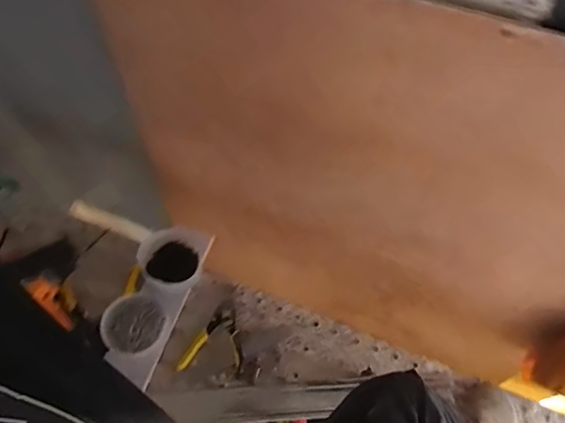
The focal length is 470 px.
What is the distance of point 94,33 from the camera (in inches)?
25.94

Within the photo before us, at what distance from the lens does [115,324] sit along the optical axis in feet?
3.75

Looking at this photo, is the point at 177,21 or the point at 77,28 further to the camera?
the point at 177,21

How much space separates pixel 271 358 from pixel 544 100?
807mm

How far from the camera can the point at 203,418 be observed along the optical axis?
1008 mm

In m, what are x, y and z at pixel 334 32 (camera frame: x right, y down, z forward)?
(0.085, -0.292, 0.762)

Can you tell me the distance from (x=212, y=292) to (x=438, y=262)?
594 mm

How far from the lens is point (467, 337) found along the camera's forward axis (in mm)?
1339

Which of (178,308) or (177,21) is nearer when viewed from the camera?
(177,21)

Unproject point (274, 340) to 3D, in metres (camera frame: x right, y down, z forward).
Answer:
(-0.020, 0.322, 1.163)

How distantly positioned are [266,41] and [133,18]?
0.725 feet

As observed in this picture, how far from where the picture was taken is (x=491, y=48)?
2.209ft

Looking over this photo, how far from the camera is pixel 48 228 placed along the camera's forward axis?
4.509 feet

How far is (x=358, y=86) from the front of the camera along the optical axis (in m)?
0.83

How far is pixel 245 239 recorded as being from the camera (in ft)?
4.97

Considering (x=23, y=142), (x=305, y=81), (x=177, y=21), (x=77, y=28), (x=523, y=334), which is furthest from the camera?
(x=23, y=142)

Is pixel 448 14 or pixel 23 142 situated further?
pixel 23 142

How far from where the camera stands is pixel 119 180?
1685 mm

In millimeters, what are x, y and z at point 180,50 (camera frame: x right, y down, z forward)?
(-164, -259, 751)

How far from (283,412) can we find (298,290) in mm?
579

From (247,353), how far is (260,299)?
14.5cm

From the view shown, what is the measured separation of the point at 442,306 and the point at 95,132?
1.18m

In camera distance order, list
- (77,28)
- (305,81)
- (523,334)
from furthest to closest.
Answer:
(523,334), (305,81), (77,28)
